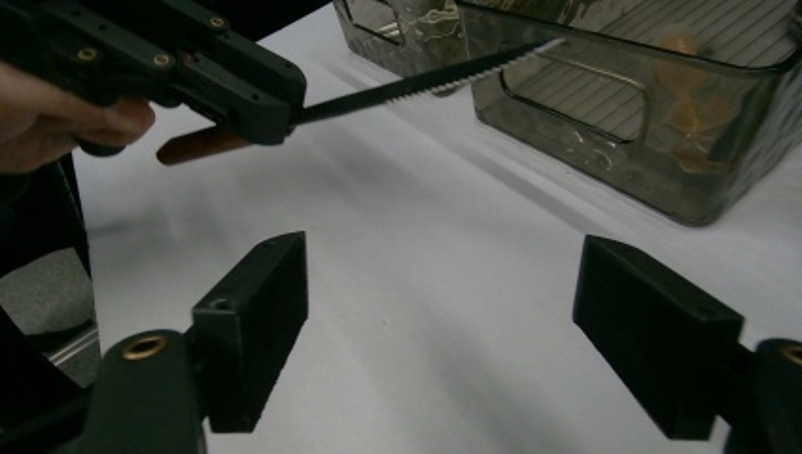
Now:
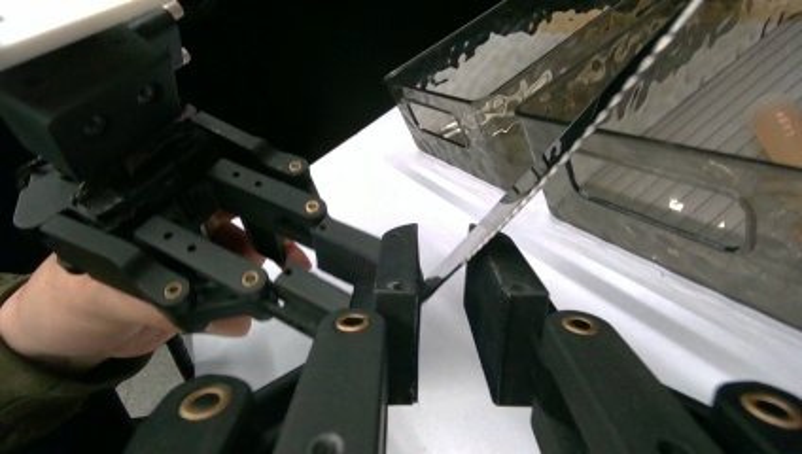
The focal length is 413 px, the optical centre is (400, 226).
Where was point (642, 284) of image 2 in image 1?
[549, 180]
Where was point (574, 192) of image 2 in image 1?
[501, 90]
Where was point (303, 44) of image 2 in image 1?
out of view
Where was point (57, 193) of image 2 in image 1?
out of view
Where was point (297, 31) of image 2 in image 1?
out of view
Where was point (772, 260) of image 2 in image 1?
[656, 150]
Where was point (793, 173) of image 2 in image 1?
[687, 61]
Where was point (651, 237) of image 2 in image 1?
[563, 135]
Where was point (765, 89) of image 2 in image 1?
[671, 24]
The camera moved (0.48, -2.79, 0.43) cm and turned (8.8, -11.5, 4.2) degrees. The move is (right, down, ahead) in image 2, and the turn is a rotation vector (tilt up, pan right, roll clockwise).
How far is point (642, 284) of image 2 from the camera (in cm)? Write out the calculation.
In image 1: (549, 180)
Lens distortion: small
Corrected for the turn = (549, 180) rotated by (-8.8, 11.5, -4.2) degrees = (648, 227)
Disparity in y = 227 - 284 = -57 px
Pixels from centre = 227 - 226 = 1 px
Depth = (focal length * move down - pixels from centre * move ahead) / disparity = (413 * (-2.79) - 1 * 0.43) / (-57) = (-1152.27 - 0.43) / (-57) = -1152.7 / (-57) = 20.2 cm
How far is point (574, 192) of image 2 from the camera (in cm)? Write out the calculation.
In image 1: (501, 90)
Lens distortion: small
Corrected for the turn = (501, 90) rotated by (-8.8, 11.5, -4.2) degrees = (580, 141)
Disparity in y = 141 - 192 = -51 px
Pixels from centre = 141 - 226 = -85 px
Depth = (focal length * move down - pixels from centre * move ahead) / disparity = (413 * (-2.79) - (-85) * 0.43) / (-51) = (-1152.27 - (-36.55)) / (-51) = -1115.72 / (-51) = 21.9 cm
